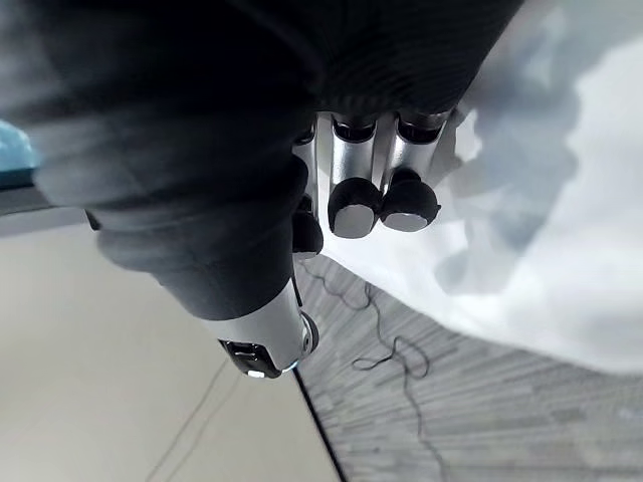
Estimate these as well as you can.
Give the depth of the spot at pixel (374, 128) relative to the camera.
11.4 cm.

Give the depth of the spot at pixel (228, 124) relative to the camera.
4.8 cm.

Give the depth of the spot at pixel (472, 52) relative to the camera.
7.0 cm.

Give the depth of the spot at pixel (595, 154) relative to the camera.
10.9 cm.

Give the depth of the spot at pixel (522, 34) relative to the camera.
10.8 cm.

Give the depth of the spot at pixel (294, 183) relative to the camera.
6.7 cm.

Tell me the distance from the viewpoint to the spot at pixel (501, 238).
15.9 cm.

What is the distance between the spot at pixel (522, 34) and the spot at pixel (472, 52), measured point to point?
6.3 cm.

